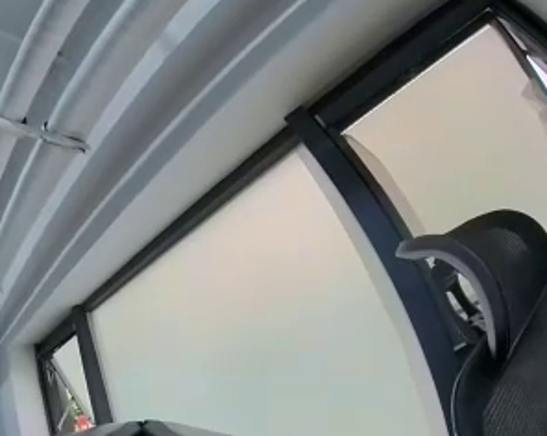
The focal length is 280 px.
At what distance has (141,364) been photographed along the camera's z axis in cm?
121.2

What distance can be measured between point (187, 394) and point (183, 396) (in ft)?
0.084

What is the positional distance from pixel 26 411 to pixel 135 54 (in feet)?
8.384

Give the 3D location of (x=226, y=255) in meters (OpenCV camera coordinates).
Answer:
(-0.191, 0.156, 1.179)

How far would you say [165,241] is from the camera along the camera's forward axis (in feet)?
4.141

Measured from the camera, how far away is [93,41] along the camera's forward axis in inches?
28.67

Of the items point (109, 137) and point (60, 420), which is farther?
point (60, 420)

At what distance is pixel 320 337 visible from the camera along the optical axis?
0.949 m

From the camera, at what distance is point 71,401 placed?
1506 mm

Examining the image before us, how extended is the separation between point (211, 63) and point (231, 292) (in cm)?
86.6

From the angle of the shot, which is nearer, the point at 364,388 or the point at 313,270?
the point at 364,388

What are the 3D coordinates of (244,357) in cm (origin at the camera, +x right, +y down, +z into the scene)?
(-8.2, 53.6, 102.3)

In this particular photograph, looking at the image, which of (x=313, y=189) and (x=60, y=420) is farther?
(x=60, y=420)

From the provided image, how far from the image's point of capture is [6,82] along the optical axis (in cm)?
58.7

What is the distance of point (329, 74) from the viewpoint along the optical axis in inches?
39.85

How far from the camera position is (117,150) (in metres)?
1.043

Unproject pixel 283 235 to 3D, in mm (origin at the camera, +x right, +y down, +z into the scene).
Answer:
(39, 65, 1103)

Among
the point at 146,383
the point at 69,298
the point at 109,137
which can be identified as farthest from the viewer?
the point at 69,298

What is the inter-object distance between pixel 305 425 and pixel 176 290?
0.805m

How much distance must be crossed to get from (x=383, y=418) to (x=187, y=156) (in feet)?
3.522

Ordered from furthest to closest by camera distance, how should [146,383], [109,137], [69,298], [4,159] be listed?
[69,298] > [146,383] > [109,137] > [4,159]

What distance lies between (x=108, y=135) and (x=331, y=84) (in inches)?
32.89

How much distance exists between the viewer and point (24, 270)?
4.029ft
